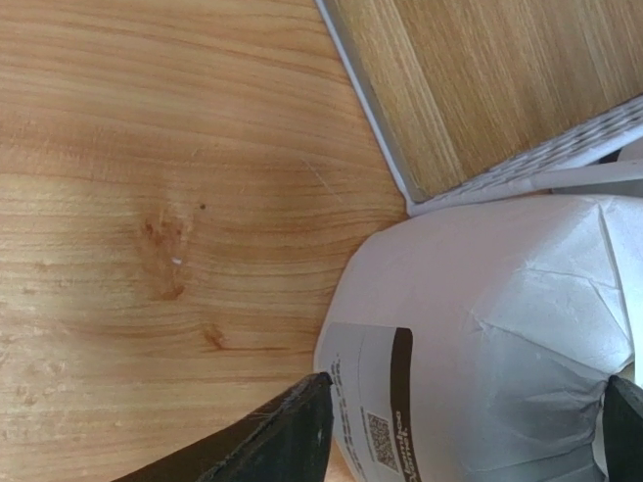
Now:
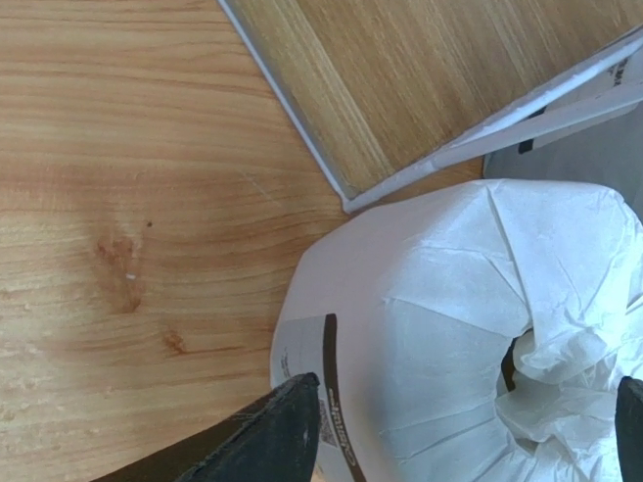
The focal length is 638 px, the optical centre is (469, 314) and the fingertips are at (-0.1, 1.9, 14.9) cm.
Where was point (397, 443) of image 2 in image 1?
out of view
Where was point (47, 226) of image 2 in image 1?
[94, 198]
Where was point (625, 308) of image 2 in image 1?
out of view
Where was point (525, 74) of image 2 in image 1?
[608, 90]
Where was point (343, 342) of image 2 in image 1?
[419, 363]
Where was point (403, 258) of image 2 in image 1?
[504, 279]
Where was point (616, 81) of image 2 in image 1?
out of view
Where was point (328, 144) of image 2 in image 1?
[401, 141]
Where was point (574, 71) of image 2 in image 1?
out of view
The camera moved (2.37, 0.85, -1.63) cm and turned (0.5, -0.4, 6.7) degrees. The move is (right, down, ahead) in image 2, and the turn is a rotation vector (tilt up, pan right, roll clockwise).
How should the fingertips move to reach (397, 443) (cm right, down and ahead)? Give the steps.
Match in image 1: out of view, so can't triangulate
Depth ≈ 14.2 cm
Right of the camera = (x − centre x) × depth ÷ focal length = (397 − 469) × 14.2 ÷ 638 = -1.6 cm
Down from the camera = (y − centre y) × depth ÷ focal length = (443 − 314) × 14.2 ÷ 638 = 2.9 cm
Offset = (right, down, depth) − fingertips = (-1.6, 2.9, 14.2) − (-0.1, 1.9, 14.9) = (-1.5, 1.0, -0.7) cm
Would the fingertips close on that exact spot? yes
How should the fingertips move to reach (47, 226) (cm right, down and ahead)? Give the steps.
Match in image 1: (94, 198)
Lens distortion: small
Without the rotation = (94, 198) rotated by (-0.5, 0.4, -6.7) degrees = (90, 248)
Disparity in x = 90 − 47 = 43 px
Pixels from centre = 90 − 469 = -379 px
Depth = (focal length × move right − pixels from centre × move ahead) ÷ disparity = (638 × 2.37 − (-379) × (-1.63)) ÷ 43 = (1512.06 − 617.77) ÷ 43 = 894.29 ÷ 43 = 20.8 cm
Right of the camera ≈ -14.0 cm
Down from the camera ≈ -2.9 cm
Offset = (right, down, depth) − fingertips = (-14.0, -2.9, 20.8) − (-0.1, 1.9, 14.9) = (-13.9, -4.8, 5.9) cm
Would the fingertips close on that exact spot? no
